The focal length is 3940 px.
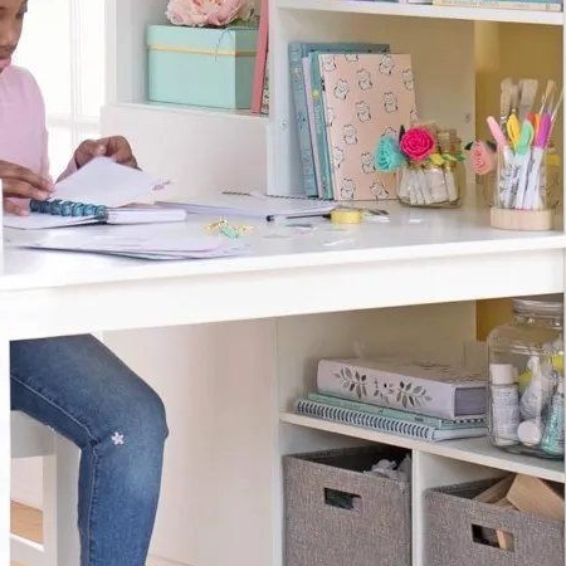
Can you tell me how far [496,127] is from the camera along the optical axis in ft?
15.8

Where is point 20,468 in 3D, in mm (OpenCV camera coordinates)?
(-471, 333, 7076)

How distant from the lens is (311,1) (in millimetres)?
5354

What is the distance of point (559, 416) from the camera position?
481cm

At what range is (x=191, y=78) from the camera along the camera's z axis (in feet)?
19.1

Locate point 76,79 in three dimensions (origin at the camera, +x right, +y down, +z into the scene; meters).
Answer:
(-0.38, -0.37, 7.24)

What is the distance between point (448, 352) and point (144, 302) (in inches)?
66.8

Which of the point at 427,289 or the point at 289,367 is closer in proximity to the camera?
the point at 427,289

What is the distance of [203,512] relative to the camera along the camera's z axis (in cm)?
572

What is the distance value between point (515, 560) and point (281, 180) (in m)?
0.81

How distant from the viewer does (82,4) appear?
7.18 metres

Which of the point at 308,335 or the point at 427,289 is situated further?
the point at 308,335

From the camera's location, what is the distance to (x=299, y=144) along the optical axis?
5.47 meters

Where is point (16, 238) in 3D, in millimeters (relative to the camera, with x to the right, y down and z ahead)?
(-299, -50, 4433)

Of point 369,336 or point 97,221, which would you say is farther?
point 369,336

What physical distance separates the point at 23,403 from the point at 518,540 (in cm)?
64

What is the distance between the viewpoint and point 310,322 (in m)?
5.51

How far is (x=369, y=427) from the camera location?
17.1 feet

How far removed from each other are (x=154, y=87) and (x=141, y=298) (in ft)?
6.14

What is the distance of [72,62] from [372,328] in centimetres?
178

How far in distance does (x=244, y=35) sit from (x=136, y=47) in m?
0.32
